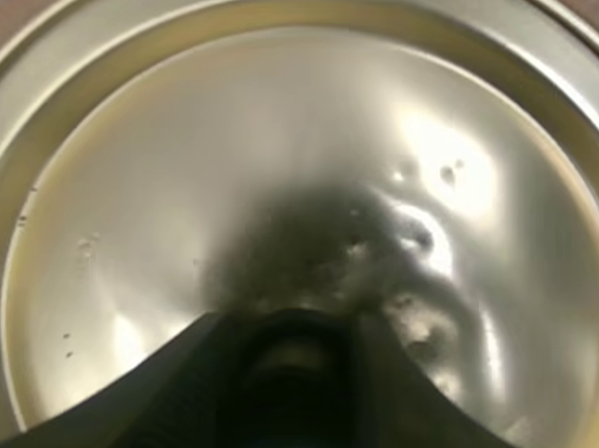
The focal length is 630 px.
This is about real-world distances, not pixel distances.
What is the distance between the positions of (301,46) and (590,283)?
0.080 meters

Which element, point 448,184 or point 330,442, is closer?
point 330,442

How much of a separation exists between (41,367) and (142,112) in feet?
0.212

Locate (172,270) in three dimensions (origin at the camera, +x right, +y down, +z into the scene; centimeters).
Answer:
(-2.8, 1.0, 14.4)

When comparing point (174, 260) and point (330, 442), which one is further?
point (174, 260)

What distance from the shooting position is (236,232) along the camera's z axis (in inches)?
5.52

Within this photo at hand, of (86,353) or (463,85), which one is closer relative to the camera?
(463,85)

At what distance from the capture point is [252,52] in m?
0.131

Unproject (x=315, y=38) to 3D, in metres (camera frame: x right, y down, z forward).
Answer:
(0.003, -0.038, 0.127)

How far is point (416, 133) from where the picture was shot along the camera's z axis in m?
0.130

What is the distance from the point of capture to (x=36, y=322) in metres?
0.152

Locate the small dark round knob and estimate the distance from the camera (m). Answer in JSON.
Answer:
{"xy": [289, 432], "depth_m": 0.107}

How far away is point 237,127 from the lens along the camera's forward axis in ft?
0.442

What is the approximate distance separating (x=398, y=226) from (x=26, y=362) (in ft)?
0.300

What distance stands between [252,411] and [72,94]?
77 millimetres

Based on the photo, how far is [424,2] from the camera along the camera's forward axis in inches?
4.65

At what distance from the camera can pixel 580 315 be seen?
135 millimetres

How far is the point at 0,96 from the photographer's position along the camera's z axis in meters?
0.137
